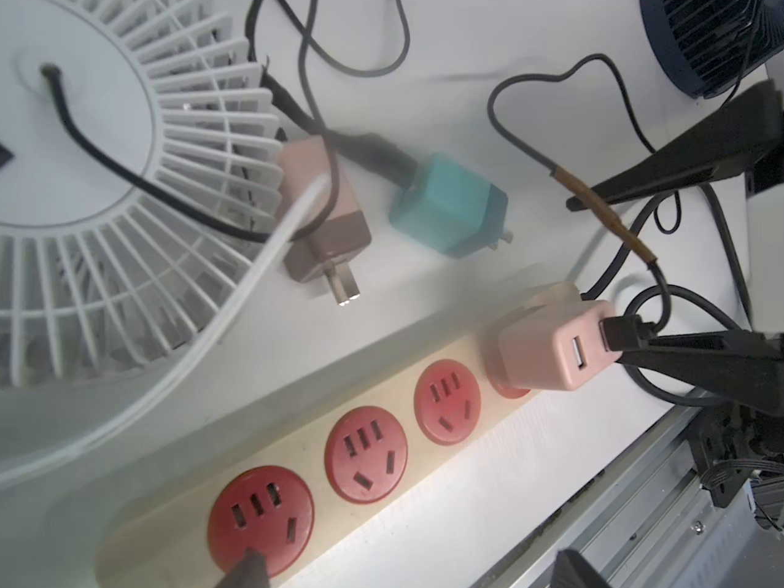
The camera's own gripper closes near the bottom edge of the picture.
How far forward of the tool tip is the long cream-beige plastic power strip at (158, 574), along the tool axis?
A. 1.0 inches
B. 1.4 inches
A
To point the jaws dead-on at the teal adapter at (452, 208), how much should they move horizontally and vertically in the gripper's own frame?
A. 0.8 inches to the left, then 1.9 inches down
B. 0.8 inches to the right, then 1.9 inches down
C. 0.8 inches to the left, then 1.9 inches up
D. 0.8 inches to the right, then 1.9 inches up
D
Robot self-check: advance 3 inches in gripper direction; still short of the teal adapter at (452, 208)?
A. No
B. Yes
B
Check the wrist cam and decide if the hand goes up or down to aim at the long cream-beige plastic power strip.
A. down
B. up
A
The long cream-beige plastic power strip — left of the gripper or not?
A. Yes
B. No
A
